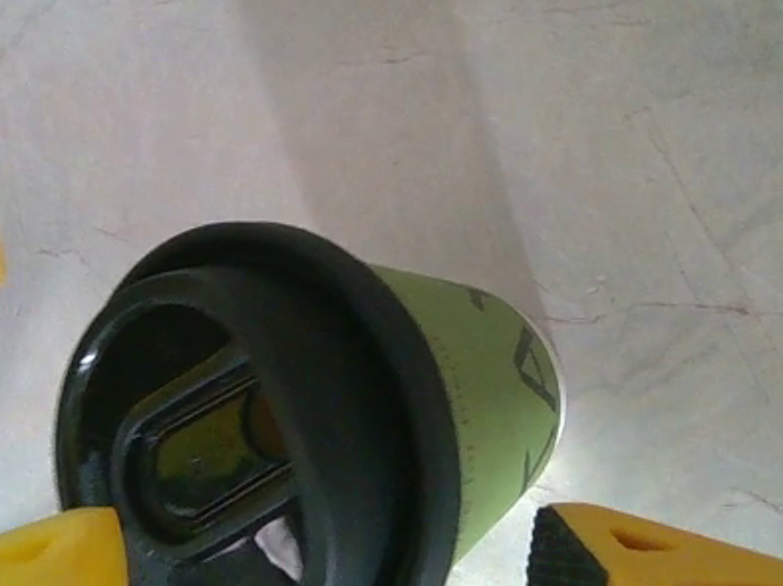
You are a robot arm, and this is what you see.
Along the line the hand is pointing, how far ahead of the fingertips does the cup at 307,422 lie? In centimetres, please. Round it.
3 centimetres
